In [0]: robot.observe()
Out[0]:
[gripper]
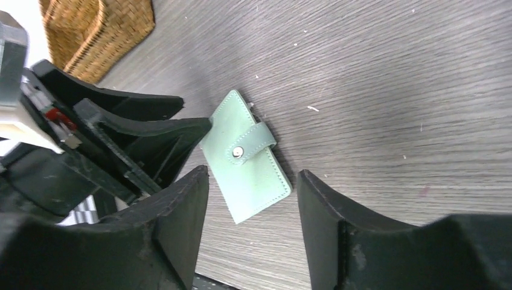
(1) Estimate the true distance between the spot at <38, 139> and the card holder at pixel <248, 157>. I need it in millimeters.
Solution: 133 mm
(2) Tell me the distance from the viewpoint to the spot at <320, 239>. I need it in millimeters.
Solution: 97 mm
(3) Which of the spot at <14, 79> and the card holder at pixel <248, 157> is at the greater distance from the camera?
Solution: the card holder at pixel <248, 157>
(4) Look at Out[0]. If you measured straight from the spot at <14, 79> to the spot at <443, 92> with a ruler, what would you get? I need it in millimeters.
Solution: 220 mm
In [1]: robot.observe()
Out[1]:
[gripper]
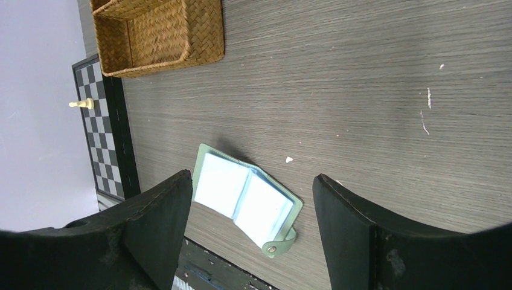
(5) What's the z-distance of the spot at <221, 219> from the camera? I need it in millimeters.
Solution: 418 mm
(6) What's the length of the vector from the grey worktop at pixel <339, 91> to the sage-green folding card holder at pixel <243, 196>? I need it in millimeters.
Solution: 188 mm
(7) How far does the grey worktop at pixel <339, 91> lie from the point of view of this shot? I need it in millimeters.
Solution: 258 mm
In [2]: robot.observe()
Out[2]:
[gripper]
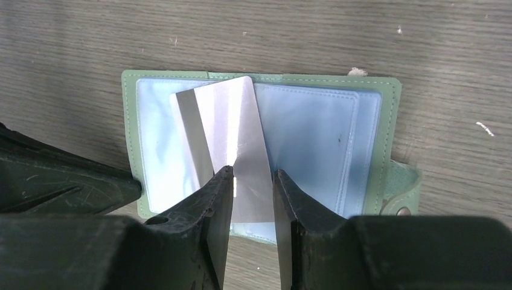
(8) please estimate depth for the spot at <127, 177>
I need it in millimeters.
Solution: 178 mm
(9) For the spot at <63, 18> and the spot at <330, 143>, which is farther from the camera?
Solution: the spot at <63, 18>
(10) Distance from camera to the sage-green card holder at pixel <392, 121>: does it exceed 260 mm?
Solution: nope
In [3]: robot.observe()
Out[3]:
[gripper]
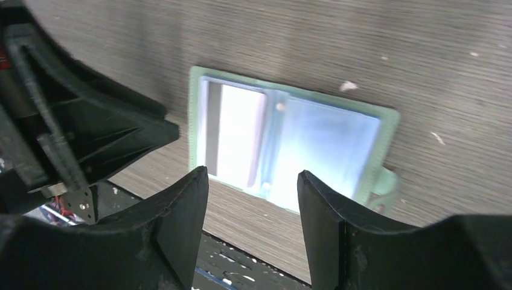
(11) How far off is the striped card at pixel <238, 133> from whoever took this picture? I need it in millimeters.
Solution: 215 mm
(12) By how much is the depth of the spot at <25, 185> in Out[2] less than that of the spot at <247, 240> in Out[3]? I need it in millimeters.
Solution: 132 mm
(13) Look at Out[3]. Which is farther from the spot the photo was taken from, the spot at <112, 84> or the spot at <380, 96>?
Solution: the spot at <112, 84>
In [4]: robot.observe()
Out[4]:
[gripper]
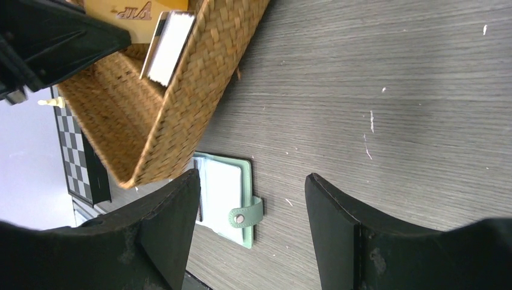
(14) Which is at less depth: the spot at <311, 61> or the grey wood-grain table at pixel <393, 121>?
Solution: the grey wood-grain table at pixel <393, 121>
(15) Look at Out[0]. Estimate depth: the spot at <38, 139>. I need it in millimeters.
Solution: 143 mm
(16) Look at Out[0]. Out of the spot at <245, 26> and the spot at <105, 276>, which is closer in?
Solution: the spot at <105, 276>
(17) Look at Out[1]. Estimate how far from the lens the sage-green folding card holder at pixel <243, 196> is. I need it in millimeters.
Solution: 360 mm
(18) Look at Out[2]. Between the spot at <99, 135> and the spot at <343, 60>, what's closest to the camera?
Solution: the spot at <343, 60>
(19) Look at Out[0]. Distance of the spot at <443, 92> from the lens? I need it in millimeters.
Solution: 143 mm
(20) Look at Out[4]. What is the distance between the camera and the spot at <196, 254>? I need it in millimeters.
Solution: 393 mm
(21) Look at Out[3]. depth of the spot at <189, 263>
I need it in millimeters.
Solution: 111 mm
